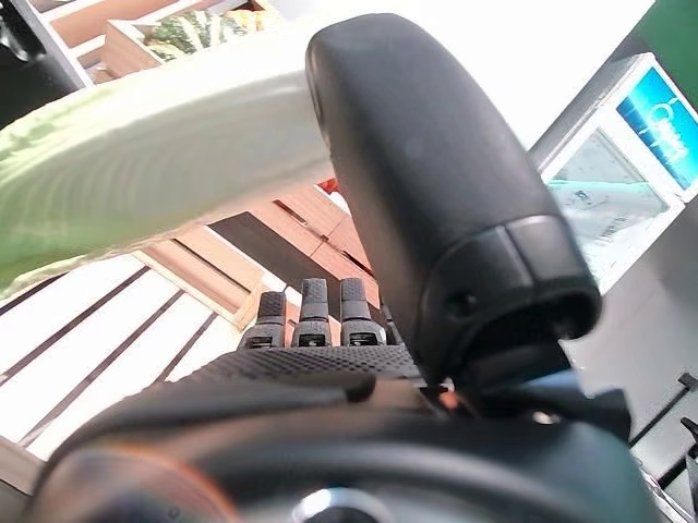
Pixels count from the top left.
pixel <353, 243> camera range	54.9 centimeters
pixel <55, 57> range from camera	20.5 centimeters
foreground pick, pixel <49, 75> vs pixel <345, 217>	Pixel <49, 75>
